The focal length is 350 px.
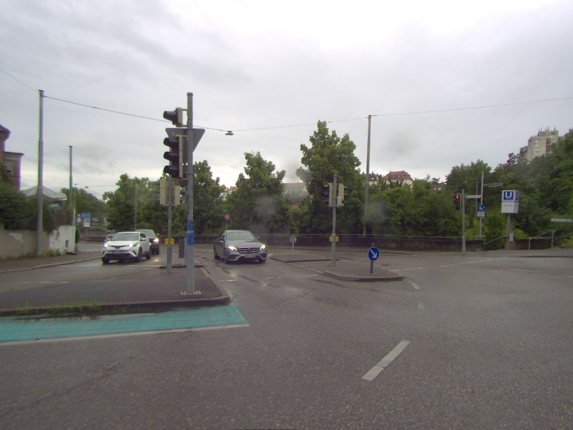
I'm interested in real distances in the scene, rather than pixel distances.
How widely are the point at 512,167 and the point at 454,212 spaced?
63.9 metres

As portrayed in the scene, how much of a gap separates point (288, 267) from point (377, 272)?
10.6 ft

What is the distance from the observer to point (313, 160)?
90.5ft

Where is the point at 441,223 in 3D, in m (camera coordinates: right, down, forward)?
(9.78, 0.49, 22.91)

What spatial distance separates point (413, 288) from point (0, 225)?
18997 millimetres

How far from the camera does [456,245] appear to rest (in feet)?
74.4

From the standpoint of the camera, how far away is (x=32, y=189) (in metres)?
22.0

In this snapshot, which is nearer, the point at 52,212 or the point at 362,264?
the point at 362,264

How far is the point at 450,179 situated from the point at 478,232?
52499 millimetres

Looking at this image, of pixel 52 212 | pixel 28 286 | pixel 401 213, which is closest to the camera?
pixel 28 286

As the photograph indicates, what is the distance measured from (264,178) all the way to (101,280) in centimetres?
2647

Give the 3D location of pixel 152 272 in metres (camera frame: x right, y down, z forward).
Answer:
(-4.33, 1.77, 11.20)

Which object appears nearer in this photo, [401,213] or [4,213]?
[4,213]

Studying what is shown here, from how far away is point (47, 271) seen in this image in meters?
11.6

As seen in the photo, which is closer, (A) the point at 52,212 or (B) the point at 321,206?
(A) the point at 52,212

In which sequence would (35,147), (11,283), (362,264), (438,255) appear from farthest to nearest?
(35,147), (438,255), (362,264), (11,283)

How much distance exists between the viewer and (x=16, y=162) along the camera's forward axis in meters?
30.0

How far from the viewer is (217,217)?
136 ft

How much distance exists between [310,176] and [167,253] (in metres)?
18.1

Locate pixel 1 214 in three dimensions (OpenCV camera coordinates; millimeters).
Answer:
(-13956, -27, 16585)

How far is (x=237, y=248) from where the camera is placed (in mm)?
15108

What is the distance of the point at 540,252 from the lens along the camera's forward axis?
55.0 ft

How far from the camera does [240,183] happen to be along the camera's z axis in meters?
35.9
